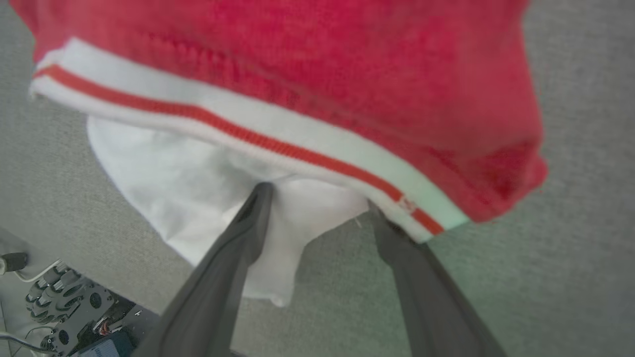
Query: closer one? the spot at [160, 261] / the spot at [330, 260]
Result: The spot at [330, 260].
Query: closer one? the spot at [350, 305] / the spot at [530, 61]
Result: The spot at [530, 61].
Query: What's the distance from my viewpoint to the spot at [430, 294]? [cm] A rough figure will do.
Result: 6 centimeters.
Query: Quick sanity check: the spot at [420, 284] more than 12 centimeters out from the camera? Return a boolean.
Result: False
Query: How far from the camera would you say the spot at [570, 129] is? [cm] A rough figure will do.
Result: 8 centimeters.
